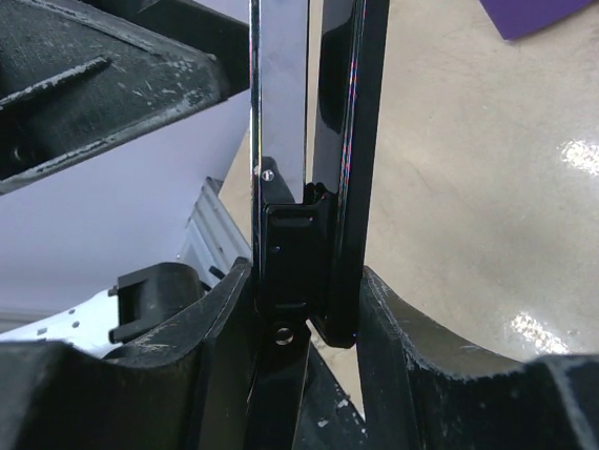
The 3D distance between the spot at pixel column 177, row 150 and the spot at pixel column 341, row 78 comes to 54.1 centimeters.
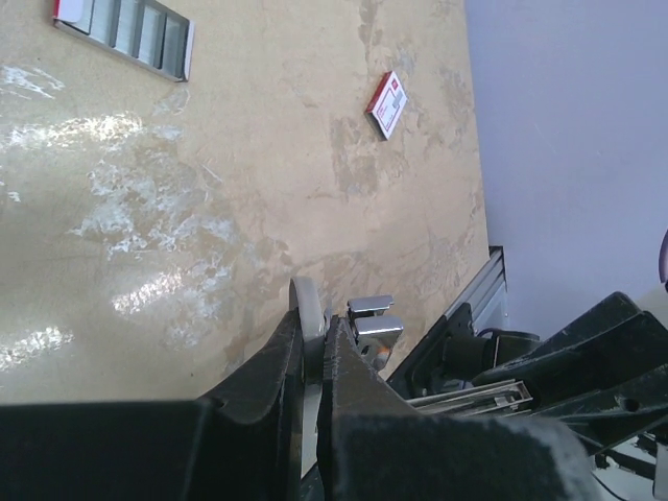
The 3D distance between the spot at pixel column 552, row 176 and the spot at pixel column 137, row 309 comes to 66.0 centimeters.
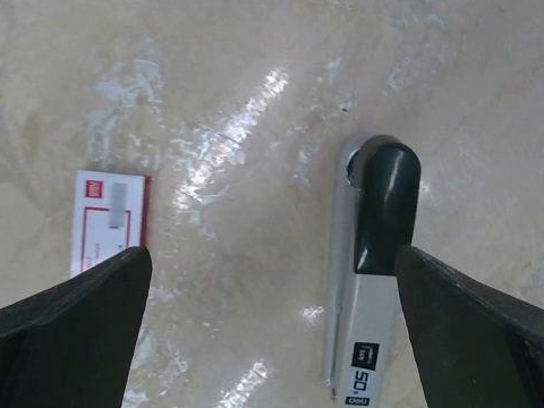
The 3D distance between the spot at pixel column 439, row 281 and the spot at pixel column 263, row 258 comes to 16.2 centimeters.
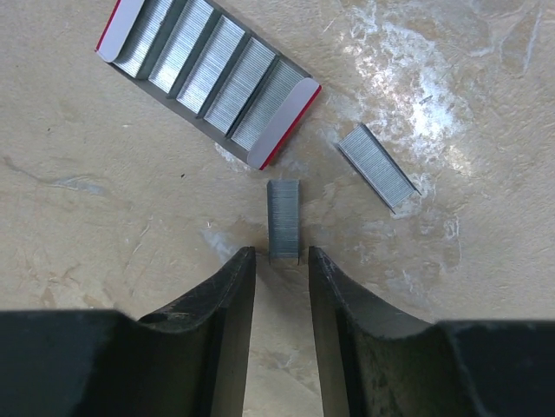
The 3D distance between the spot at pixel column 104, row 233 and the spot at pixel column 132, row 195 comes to 2.5 centimeters.
